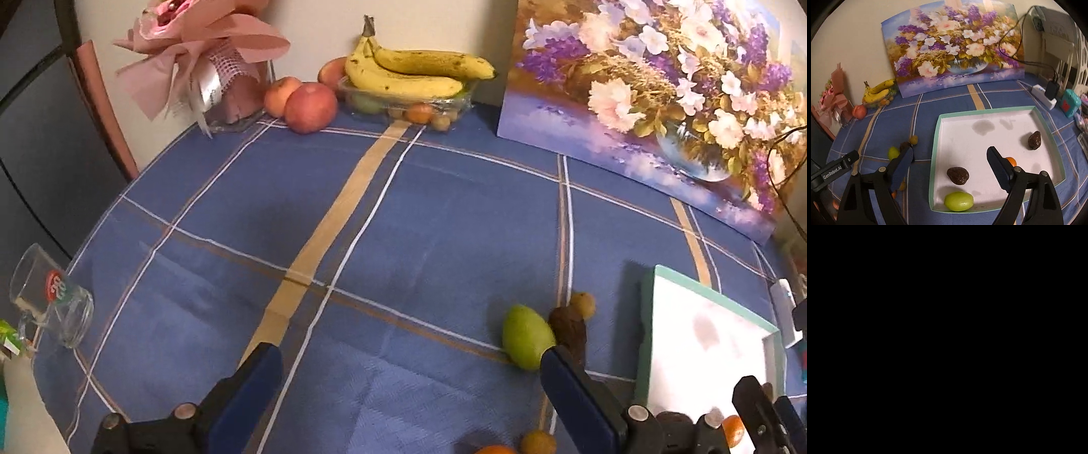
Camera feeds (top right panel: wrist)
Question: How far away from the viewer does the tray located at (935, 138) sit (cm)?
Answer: Around 23.7 centimetres.

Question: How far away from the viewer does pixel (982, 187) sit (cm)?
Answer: Around 16.5 centimetres.

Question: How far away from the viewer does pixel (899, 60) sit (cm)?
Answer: Around 34.8 centimetres.

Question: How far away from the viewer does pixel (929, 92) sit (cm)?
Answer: Around 43.0 centimetres.

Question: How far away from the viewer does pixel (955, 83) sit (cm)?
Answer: Around 41.4 centimetres.

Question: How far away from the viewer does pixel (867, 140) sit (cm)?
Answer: Around 30.4 centimetres.

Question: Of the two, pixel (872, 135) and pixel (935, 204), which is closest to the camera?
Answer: Pixel (935, 204).

